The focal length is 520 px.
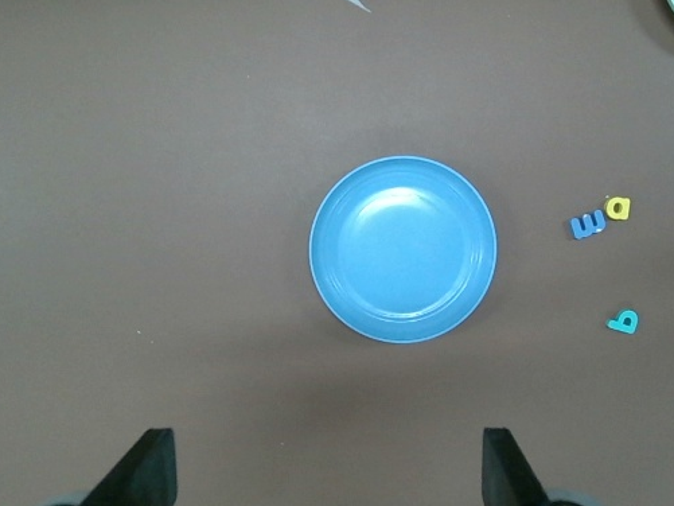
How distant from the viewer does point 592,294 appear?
569 mm

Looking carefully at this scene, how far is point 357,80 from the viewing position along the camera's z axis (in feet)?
1.82

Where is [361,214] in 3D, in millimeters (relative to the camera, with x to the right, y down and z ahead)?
(26, -41, 560)

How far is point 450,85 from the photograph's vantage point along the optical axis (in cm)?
55.4

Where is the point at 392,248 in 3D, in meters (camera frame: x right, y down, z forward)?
(0.060, -0.005, 0.562)

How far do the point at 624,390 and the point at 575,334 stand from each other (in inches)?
3.51

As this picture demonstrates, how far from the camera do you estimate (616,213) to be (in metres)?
0.56

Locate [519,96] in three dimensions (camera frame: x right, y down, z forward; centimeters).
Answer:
(19.9, -17.0, 55.3)

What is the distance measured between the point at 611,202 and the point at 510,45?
204mm

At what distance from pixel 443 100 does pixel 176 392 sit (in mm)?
435

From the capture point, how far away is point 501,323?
574 millimetres

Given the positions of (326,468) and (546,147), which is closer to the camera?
(546,147)

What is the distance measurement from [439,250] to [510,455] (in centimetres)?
43.9

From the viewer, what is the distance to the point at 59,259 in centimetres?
58.3

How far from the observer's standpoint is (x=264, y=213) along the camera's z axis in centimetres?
57.2

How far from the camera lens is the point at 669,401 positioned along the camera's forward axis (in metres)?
0.58

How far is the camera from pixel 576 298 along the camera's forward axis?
57.0cm

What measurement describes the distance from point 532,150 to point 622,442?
1.147 feet

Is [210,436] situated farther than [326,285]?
Yes

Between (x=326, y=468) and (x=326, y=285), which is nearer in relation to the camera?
(x=326, y=285)

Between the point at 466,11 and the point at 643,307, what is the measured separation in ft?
1.25
